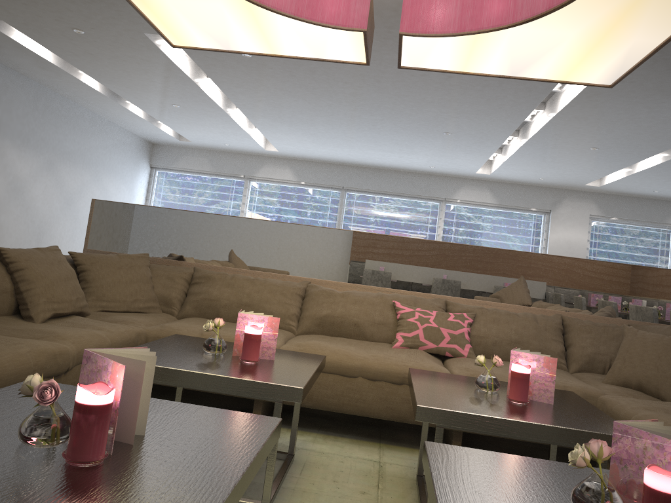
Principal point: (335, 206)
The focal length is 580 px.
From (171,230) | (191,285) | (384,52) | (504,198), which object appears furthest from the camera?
(504,198)

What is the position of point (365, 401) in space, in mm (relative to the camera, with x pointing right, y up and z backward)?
(135, -883, -2620)

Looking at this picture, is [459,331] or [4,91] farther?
[4,91]

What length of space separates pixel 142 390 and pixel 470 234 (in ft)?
30.4

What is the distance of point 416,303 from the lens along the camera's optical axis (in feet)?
10.5

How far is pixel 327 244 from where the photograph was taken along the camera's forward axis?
140 inches

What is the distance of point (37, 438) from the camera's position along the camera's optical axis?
1.02 meters

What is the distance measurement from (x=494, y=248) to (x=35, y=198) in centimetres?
608

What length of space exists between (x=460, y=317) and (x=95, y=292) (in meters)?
1.91

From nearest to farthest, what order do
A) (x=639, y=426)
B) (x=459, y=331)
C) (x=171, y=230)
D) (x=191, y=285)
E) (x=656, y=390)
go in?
1. (x=639, y=426)
2. (x=656, y=390)
3. (x=459, y=331)
4. (x=191, y=285)
5. (x=171, y=230)

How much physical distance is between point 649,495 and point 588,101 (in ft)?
15.7

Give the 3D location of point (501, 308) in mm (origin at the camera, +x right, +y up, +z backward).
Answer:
(983, -606, -3430)

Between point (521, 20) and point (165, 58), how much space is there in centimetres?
393

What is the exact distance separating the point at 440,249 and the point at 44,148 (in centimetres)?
589

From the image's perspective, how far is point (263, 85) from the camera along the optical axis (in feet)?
19.5

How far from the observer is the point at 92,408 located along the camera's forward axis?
3.23ft

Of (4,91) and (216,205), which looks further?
(216,205)

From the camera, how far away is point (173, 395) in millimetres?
3059

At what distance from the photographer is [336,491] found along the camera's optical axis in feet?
6.75

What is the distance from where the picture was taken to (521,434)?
1702 millimetres

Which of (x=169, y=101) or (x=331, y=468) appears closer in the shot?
(x=331, y=468)

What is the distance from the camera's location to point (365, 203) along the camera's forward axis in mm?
10236

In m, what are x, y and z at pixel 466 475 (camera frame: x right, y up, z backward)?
(0.27, -0.55, -1.18)
